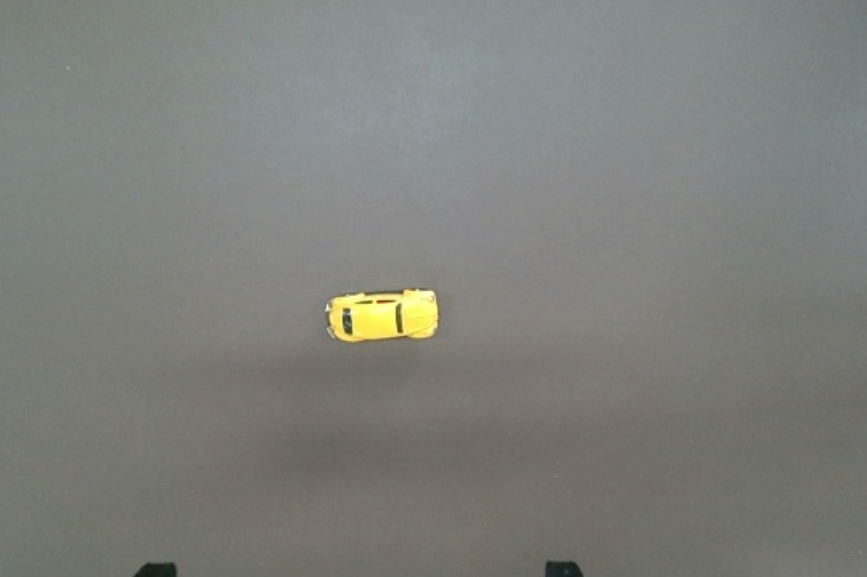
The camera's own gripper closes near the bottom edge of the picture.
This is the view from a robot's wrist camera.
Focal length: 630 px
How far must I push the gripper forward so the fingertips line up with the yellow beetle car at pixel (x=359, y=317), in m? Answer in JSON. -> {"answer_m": 0.437}
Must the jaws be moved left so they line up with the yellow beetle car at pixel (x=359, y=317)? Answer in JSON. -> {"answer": true}
